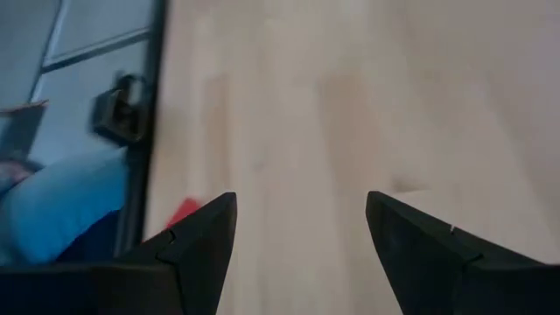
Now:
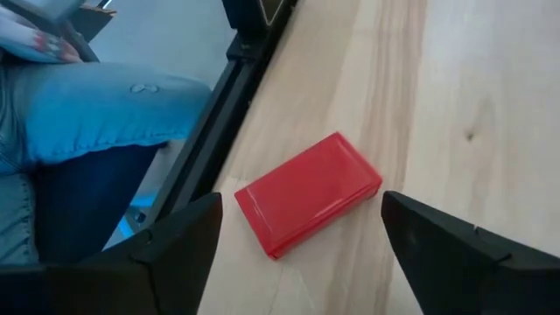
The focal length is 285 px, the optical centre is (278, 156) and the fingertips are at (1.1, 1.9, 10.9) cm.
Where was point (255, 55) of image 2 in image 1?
[140, 160]
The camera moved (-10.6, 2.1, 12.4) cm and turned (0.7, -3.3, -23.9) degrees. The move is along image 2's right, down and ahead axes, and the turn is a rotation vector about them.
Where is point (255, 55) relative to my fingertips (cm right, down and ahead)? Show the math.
Same point in image 1: (140, 160)
Lens distortion: small
With the camera's turn undone = (140, 160) rotated by (-0.7, 3.3, 23.9) degrees = (169, 112)
Shift in x = 169 - 255 = -86 px
Pixels from centre = 169 - 278 = -109 px
Depth = (focal length · move right - pixels from centre · move ahead) / shift = (285 · (-10.6) - (-109) · 12.4) / (-86) = (-3021 - (-1351.6)) / (-86) = -1669.4 / (-86) = 19.4 cm
Right of the camera = (x - centre x) · depth / focal length = (255 - 278) · 19.4 / 285 = -1.6 cm
Down from the camera = (y - centre y) · depth / focal length = (55 - 156) · 19.4 / 285 = -6.9 cm
From the fingertips = (right, down, depth) - fingertips = (-1.6, -6.9, 19.4) - (1.1, 1.9, 10.9) = (-2.7, -8.8, 8.5) cm
Between the fingers? no
